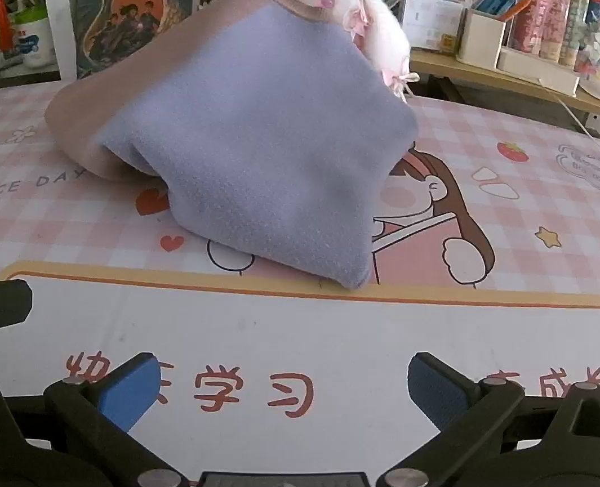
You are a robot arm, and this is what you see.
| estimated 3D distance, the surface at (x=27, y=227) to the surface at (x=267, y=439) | 0.24 metres |
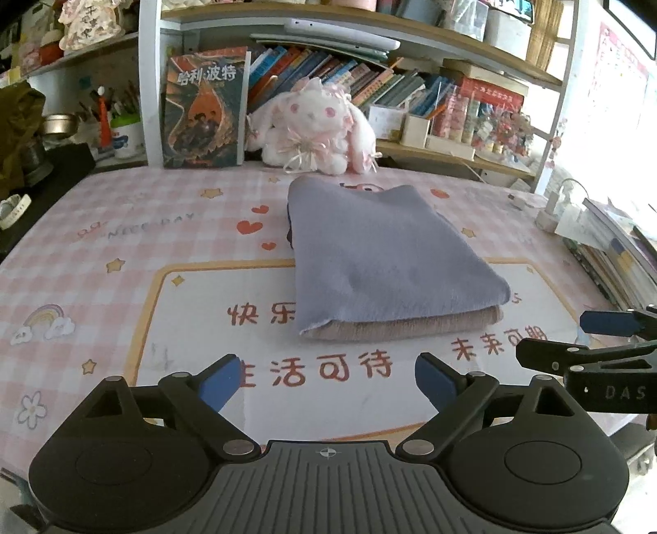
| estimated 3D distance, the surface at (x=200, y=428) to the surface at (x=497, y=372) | 0.26 metres |
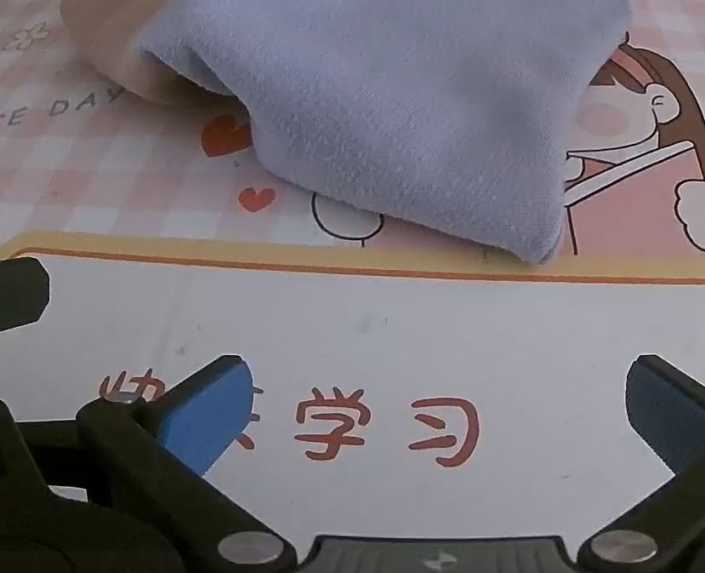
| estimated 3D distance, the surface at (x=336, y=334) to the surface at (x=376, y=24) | 0.14 metres |
